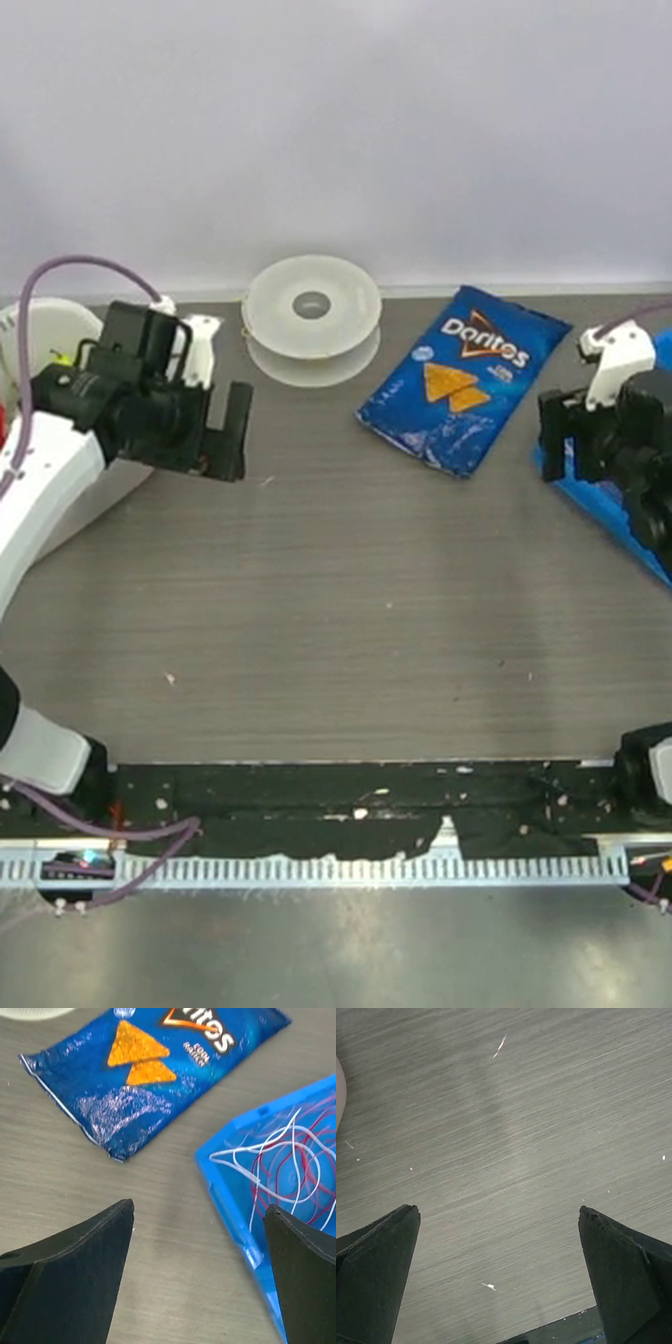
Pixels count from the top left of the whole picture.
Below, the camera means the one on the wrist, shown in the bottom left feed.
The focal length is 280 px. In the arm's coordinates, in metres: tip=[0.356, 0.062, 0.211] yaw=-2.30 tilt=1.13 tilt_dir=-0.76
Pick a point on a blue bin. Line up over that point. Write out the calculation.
Blue bin: at (231, 1211)
Spot straight below the gripper: (188, 1229)
Offset right in the image ≈ 0.044 m
Offset up in the image ≈ 0.017 m
Image right, in the arm's axes = (cos(yaw), sin(yaw)) = (cos(-2.30), sin(-2.30)) = (-0.666, -0.746)
Image up, in the arm's axes = (-sin(yaw), cos(yaw)) = (0.746, -0.666)
Move = offset right × image right + offset up × image up = 0.044 × (-0.666, -0.746) + 0.017 × (0.746, -0.666) = (-0.017, -0.044) m
Target = tip + move = (0.356, 0.062) + (-0.017, -0.044) = (0.339, 0.018) m
Distance to move = √((-0.017)² + (-0.044)²) = 0.047 m
Already lined up (within 0.02 m)? 0.047 ≥ 0.02, so no
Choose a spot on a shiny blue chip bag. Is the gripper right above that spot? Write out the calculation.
Shiny blue chip bag: at (152, 1071)
Spot straight below the gripper: (188, 1229)
Offset right in the image ≈ -0.049 m
Offset up in the image ≈ 0.192 m
Image right, in the arm's axes = (cos(yaw), sin(yaw)) = (cos(-2.30), sin(-2.30)) = (-0.666, -0.746)
Image up, in the arm's axes = (-sin(yaw), cos(yaw)) = (0.746, -0.666)
Move = offset right × image right + offset up × image up = -0.049 × (-0.666, -0.746) + 0.192 × (0.746, -0.666) = (0.176, -0.091) m
Target = tip + move = (0.356, 0.062) + (0.176, -0.091) = (0.532, -0.029) m
Distance to move = √(0.176² + (-0.091)²) = 0.198 m
Lined up (within 0.02 m)? 0.198 ≥ 0.02, so no
